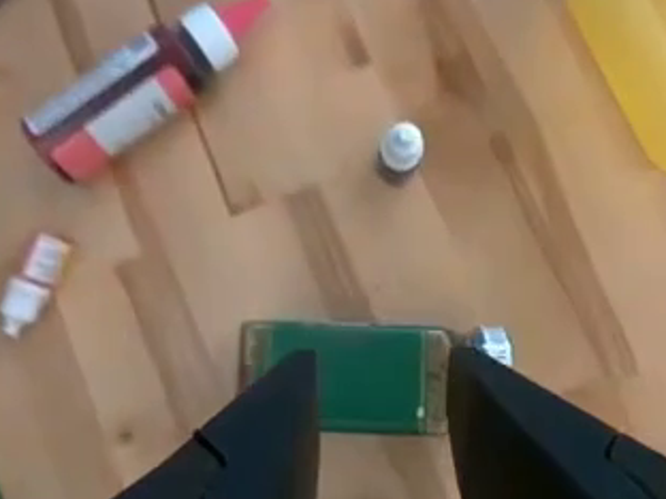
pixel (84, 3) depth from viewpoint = 33 cm
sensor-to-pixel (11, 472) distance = 30 cm
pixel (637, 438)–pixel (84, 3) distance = 32 cm
